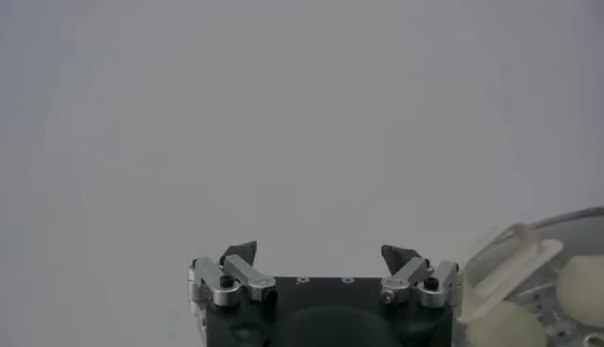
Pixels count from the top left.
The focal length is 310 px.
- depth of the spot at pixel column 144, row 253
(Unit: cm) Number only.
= 52.0
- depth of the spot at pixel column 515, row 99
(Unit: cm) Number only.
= 67.0
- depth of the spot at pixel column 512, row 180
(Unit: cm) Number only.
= 62.7
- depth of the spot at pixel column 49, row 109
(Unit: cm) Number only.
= 56.1
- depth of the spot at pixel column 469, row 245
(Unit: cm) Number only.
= 58.7
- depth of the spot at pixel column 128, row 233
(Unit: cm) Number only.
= 52.5
